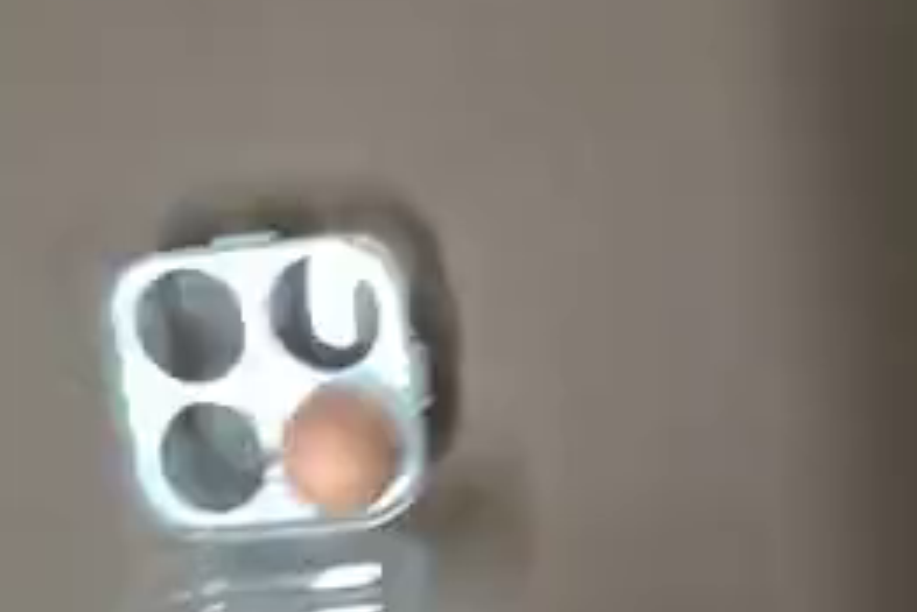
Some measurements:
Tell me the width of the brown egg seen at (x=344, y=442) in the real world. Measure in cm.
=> roughly 3.8 centimeters
